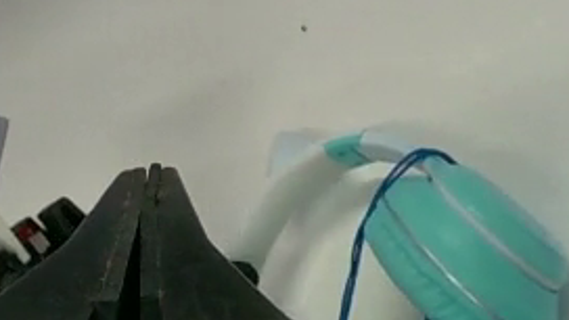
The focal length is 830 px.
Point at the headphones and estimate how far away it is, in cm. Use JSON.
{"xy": [454, 243], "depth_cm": 33.2}
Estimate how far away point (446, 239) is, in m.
0.334
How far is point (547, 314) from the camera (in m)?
0.326
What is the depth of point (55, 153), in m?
0.717
